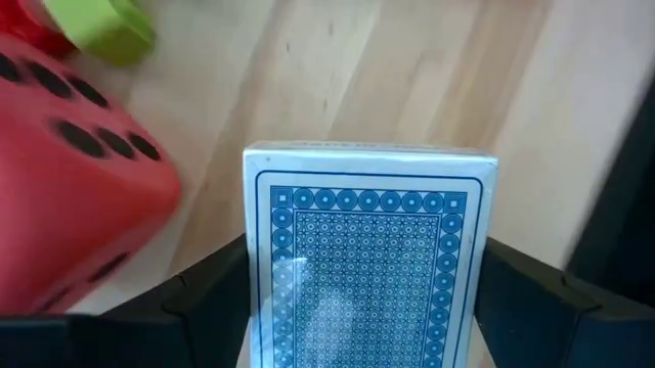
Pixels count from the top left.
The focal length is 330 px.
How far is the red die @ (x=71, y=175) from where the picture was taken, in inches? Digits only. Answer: 3.4
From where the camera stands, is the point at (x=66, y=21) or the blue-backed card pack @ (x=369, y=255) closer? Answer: blue-backed card pack @ (x=369, y=255)
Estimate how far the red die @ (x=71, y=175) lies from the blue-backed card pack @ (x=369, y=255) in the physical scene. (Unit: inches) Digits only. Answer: 3.2
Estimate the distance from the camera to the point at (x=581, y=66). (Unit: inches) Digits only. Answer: 6.7
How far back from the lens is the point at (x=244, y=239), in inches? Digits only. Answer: 3.8
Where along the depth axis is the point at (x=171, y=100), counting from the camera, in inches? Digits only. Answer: 6.0
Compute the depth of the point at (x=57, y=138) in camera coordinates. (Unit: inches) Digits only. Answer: 3.4
